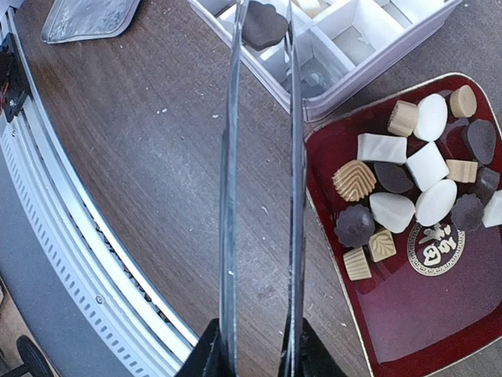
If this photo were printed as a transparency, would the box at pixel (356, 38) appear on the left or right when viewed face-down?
Left

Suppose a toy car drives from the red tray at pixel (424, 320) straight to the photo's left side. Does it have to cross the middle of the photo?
Yes

